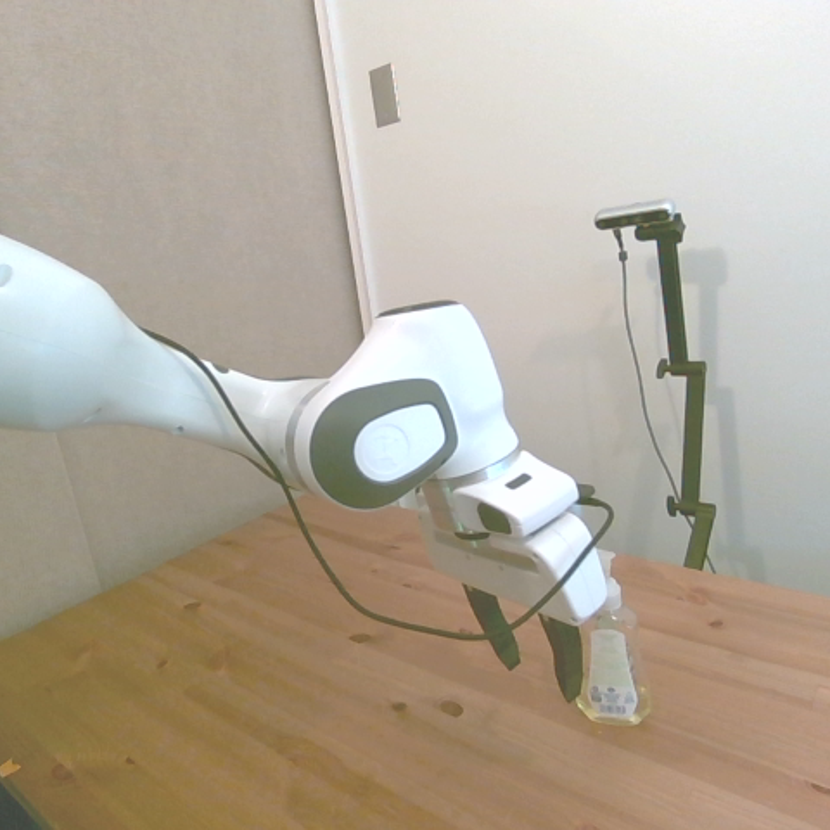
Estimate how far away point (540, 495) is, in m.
0.493
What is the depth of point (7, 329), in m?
0.348
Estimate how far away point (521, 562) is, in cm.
52.7
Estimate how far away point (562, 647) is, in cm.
53.9
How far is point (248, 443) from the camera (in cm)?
54.5
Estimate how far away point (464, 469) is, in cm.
51.3
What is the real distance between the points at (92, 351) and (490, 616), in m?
0.410
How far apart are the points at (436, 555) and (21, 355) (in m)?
0.398
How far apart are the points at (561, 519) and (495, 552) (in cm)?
7.6
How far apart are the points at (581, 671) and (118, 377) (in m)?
0.422
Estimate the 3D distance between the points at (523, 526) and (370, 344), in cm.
17.0
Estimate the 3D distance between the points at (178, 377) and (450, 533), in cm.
26.5
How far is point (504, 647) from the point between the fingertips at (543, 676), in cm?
4.5
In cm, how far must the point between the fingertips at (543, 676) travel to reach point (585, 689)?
4.7
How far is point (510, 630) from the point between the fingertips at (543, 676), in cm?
5.1
